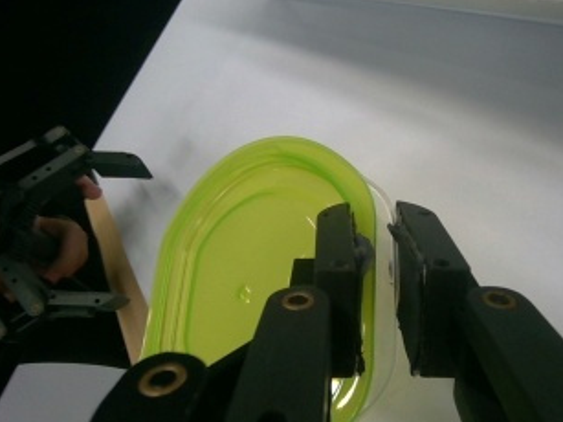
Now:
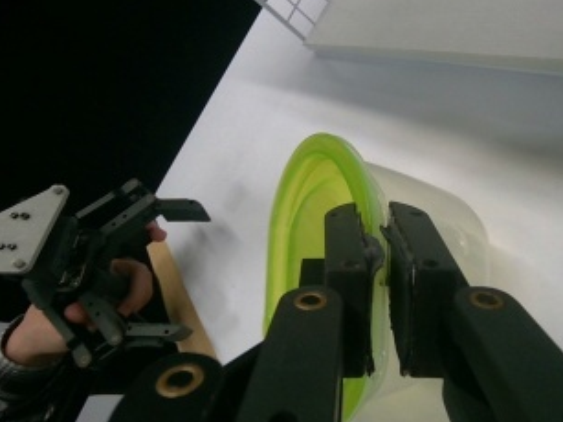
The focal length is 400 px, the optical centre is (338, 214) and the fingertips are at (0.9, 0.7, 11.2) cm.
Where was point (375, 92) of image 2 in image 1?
[340, 39]
